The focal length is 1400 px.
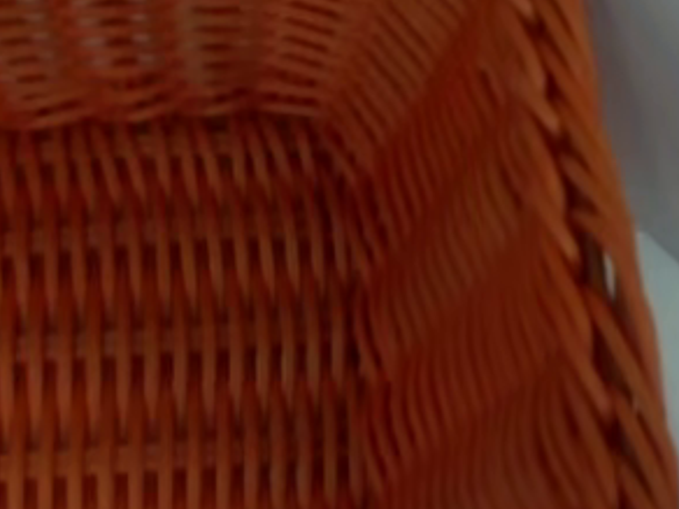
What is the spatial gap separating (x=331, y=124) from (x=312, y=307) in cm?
4.8

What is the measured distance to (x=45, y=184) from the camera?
1.174 feet

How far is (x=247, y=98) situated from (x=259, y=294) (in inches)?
2.06

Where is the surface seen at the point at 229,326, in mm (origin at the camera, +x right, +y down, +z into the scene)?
(-26, 17, 342)

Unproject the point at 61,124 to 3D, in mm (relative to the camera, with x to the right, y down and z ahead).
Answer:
(-69, -33, 363)

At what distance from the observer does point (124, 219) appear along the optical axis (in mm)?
355

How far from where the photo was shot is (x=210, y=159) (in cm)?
36.0

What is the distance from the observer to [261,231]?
352mm

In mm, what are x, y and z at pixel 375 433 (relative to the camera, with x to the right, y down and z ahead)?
(8, 41, 326)

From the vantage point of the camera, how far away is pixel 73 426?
1.092 ft

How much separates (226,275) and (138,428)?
42 millimetres

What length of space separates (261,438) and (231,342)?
0.081 feet

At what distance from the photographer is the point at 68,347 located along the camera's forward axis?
33.9 centimetres

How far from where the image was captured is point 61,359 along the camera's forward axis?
33.8 cm

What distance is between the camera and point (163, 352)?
1.116ft

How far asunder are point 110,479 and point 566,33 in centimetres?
14.7

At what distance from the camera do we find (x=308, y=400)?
33.5 cm
